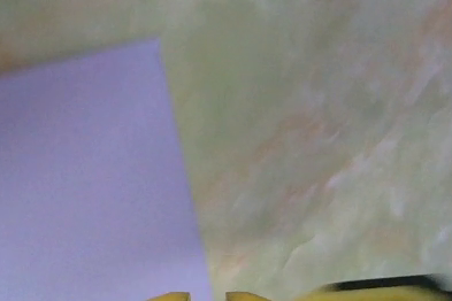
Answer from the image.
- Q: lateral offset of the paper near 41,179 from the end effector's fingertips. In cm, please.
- Left by 5.3 centimetres
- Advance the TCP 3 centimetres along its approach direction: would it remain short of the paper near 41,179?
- Yes
